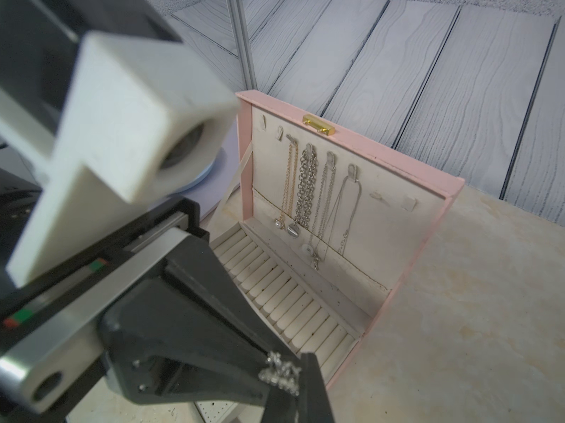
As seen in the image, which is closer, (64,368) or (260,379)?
(64,368)

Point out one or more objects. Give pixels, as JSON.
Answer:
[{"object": "silver jewelry chain", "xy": [281, 372]}]

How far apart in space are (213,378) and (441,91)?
0.55 m

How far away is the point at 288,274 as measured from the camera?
37.1 centimetres

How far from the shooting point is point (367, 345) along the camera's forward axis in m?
0.30

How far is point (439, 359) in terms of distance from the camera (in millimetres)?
282

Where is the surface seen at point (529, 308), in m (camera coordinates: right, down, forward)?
(0.338, 0.124, 0.303)

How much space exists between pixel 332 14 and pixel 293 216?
0.47m

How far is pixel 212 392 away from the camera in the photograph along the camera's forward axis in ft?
0.33

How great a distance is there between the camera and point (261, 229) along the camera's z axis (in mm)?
425

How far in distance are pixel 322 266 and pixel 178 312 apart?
9.87 inches

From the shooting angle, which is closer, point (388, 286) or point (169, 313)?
point (169, 313)

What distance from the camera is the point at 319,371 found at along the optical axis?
0.08 metres

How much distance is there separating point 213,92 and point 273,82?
29.71 inches

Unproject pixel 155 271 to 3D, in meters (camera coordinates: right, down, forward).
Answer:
(-0.049, 0.022, 0.093)

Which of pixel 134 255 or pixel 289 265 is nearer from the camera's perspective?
pixel 134 255

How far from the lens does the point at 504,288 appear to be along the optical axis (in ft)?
1.06

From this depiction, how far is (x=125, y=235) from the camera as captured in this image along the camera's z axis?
9.9cm
